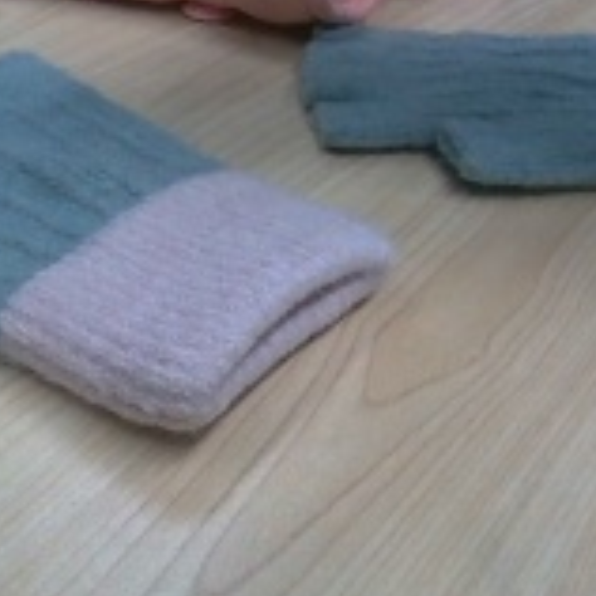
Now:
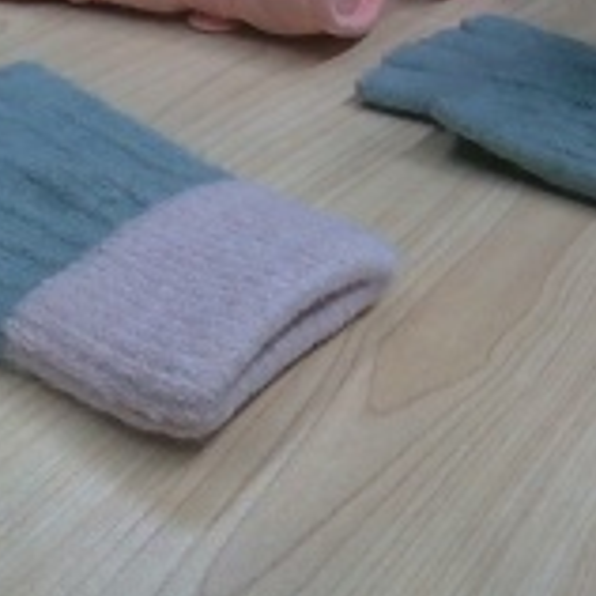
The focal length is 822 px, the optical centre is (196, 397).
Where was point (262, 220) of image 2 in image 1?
[257, 211]
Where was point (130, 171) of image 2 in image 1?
[124, 162]
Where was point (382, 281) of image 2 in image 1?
[378, 272]
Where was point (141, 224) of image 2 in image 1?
[135, 215]
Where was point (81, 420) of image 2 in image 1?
[75, 413]
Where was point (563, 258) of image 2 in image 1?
[561, 248]
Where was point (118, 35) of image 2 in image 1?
[113, 25]
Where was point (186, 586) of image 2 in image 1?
[182, 580]
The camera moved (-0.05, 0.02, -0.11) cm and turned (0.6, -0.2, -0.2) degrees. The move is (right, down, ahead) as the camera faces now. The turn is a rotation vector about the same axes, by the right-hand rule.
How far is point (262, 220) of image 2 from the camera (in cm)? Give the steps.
Same point in image 1: (257, 211)
Lens distortion: small
With the camera's turn undone = (257, 211) rotated by (-0.6, 0.2, 0.2) degrees = (260, 220)
Shift in x = 260 - 262 = -2 px, too small to triangulate
Depth by eye ≈ 19.4 cm
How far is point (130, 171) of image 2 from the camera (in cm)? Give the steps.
Same point in image 1: (124, 162)
Lens distortion: small
With the camera's turn undone = (124, 162) rotated by (-0.6, 0.2, 0.2) degrees = (128, 171)
Shift in x = 128 - 130 = -2 px, too small to triangulate
Depth by eye ≈ 22.6 cm
